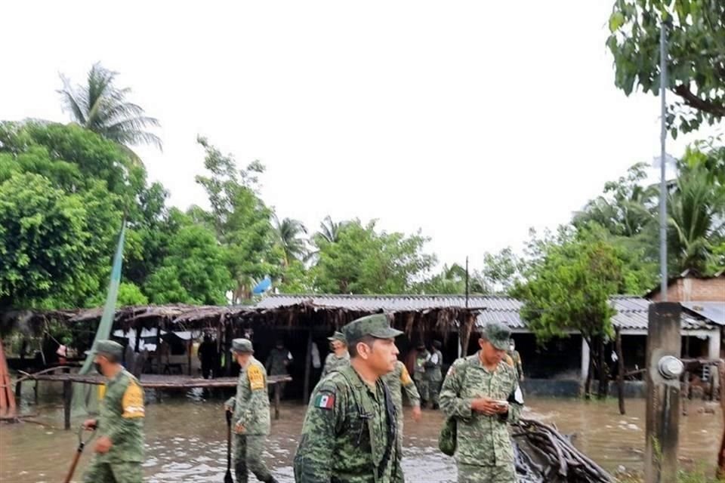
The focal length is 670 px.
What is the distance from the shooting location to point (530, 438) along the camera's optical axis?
8.00m

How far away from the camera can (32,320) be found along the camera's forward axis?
18656 mm

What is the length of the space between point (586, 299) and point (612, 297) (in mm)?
5538

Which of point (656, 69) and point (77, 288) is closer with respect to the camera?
point (656, 69)

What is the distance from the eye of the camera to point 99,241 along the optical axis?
61.3 ft

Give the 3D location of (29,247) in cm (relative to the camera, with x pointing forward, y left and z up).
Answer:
(1678, 830, -14)

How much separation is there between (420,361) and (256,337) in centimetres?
533

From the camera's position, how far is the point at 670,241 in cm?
2597

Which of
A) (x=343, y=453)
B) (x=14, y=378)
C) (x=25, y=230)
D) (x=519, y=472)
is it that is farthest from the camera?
(x=14, y=378)

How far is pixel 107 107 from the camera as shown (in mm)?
25828

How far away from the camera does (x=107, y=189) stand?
23.0 metres

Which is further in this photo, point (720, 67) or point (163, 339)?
point (163, 339)

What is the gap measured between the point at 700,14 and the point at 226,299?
945 inches

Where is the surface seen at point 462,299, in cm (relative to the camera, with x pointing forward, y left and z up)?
(2350, -350, -202)

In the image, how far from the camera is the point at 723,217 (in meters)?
25.6

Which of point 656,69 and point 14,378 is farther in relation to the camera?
point 14,378

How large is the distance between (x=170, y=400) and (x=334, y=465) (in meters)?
16.1

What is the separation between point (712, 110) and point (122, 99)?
966 inches

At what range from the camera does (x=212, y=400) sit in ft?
59.7

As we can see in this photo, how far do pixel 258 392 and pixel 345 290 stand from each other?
24.1 m

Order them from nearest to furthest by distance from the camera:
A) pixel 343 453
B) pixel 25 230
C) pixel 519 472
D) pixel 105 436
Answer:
pixel 343 453
pixel 105 436
pixel 519 472
pixel 25 230

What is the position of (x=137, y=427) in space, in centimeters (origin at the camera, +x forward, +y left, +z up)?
(512, 171, -142)

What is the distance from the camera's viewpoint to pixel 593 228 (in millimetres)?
27078
